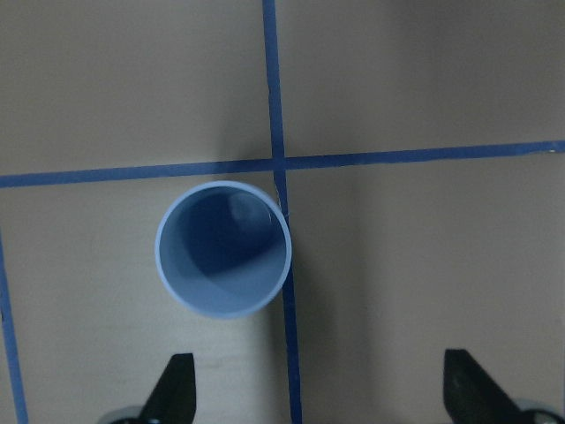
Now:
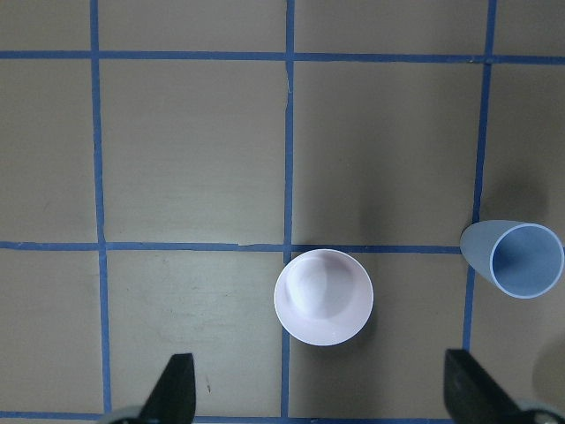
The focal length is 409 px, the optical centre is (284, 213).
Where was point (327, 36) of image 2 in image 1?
[334, 130]
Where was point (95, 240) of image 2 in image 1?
out of view
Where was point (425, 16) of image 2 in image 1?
[481, 88]
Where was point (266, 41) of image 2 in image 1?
[241, 144]
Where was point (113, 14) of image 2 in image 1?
[8, 122]
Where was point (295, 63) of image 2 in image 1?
[288, 173]
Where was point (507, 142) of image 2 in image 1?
out of view
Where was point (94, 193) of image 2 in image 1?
[10, 378]
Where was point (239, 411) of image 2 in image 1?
out of view
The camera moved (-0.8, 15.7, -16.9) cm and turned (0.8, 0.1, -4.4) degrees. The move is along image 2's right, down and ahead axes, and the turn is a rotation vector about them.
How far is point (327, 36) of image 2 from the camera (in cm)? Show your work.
Match in image 1: (334, 130)
Lens distortion: small
Without the rotation = (334, 130) rotated by (-0.8, -0.1, 4.4) degrees = (339, 140)
Parallax in y = 140 − 36 = 104 px
Pixels from centre = 140 − 213 = -73 px
Depth = (focal length × move down − pixels from centre × move ahead) / parallax = (409 × 15.7 − (-73) × (-16.9)) / 104 = (6421.3 − 1233.7) / 104 = 5187.6 / 104 = 49.9 cm
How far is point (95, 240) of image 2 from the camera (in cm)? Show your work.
Match in image 1: out of view, so can't triangulate
Depth ≈ 52.8 cm
